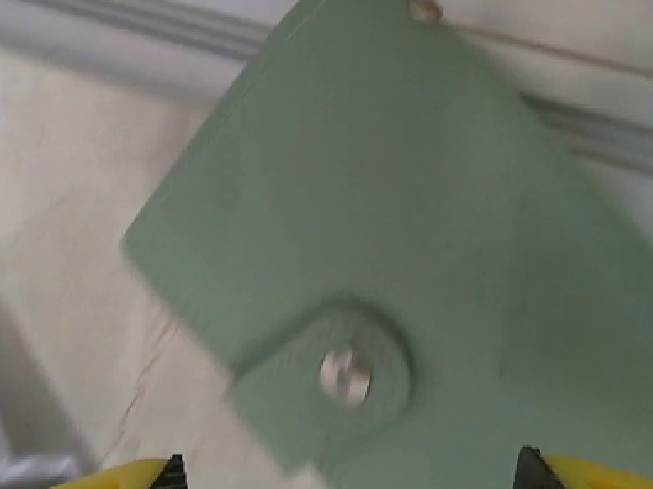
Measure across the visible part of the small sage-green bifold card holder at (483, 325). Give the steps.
Physical span ≈ 7.8 cm
Edges: (280, 462), (589, 180)
Apparent span = √((589 - 280)² + (462 - 180)²) = 418 px
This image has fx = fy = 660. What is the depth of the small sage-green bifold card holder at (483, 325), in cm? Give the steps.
Depth = focal length · physical span / apparent span = 660 · 7.8 / 418 = 12.3 cm
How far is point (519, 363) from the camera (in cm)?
11.2
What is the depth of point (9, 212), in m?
0.172
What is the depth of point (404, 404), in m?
0.119
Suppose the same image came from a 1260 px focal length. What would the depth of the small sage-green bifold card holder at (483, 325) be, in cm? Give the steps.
Depth = focal length · physical span / apparent span = 1260 · 7.8 / 418 = 23.5 cm
